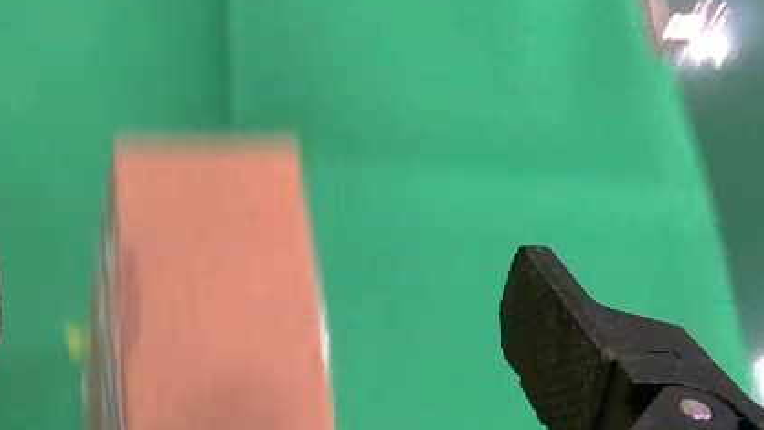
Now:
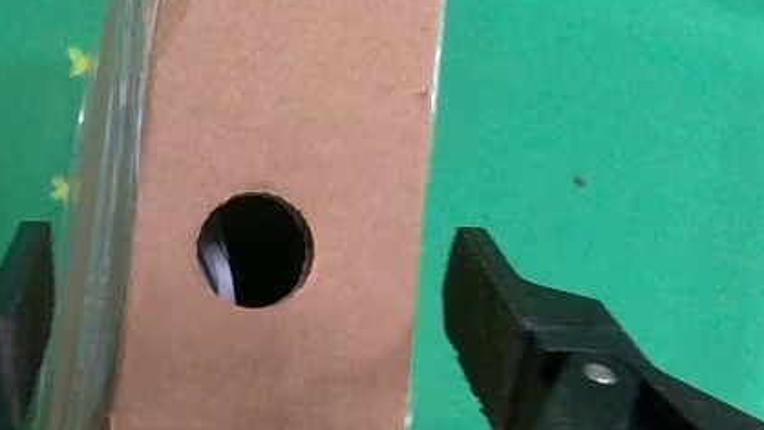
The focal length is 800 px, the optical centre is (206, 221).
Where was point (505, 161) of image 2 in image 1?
[463, 349]
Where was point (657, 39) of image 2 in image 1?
[561, 217]
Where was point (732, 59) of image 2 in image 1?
[630, 219]
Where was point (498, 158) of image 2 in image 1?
[455, 348]
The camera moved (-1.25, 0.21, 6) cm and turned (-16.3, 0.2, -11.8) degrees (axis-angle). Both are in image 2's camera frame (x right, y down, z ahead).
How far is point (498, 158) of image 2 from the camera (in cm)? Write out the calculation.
Match in image 1: (455, 348)
Lens distortion: small
Corrected for the turn = (455, 348) rotated by (16.3, -0.2, 11.8) degrees = (441, 168)
Parallax in x = 441 − 498 = -57 px
Pixels from centre = 441 − 206 = 235 px
Depth = (focal length × move right − pixels from centre × move ahead) ÷ parallax = (800 × (-1.25) − 235 × 6) ÷ (-57) = (-1000 − 1410) ÷ (-57) = -2410 ÷ (-57) = 42.3 cm
